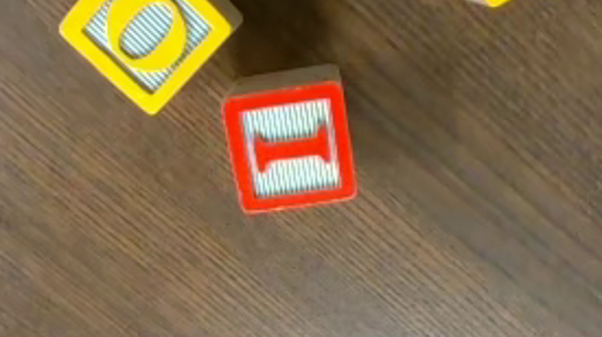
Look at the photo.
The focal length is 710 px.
The estimated depth of the point at column 47, row 7 from the camera is 0.198 m.
From the viewpoint of this photo, the point at column 552, row 178 is 0.208 m away.
The camera sees the point at column 248, row 134 at a depth of 0.175 m.
The point at column 47, row 7 and the point at column 29, row 329 sit about 0.102 m from each other.
Straight-line distance, the point at column 248, row 134 to the point at column 399, row 16: 0.055 m.
The point at column 522, row 138 lies at roughly 0.205 m from the camera.
